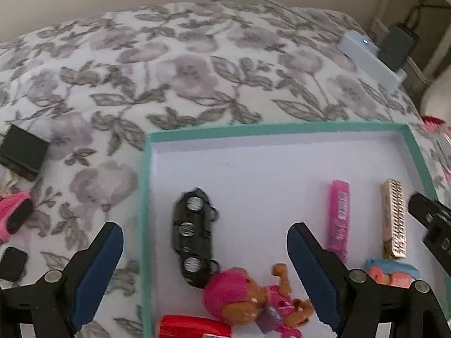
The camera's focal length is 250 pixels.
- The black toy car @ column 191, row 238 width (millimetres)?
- About 30 mm.
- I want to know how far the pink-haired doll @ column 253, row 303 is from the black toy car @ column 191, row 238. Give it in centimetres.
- About 6.2 cm.
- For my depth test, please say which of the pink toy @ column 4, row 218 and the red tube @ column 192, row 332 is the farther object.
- The pink toy.
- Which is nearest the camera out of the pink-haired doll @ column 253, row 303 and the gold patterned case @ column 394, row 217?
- The pink-haired doll.
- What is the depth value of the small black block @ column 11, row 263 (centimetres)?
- About 16.4 cm.
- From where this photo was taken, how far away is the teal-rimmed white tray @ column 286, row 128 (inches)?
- About 8.7 in.
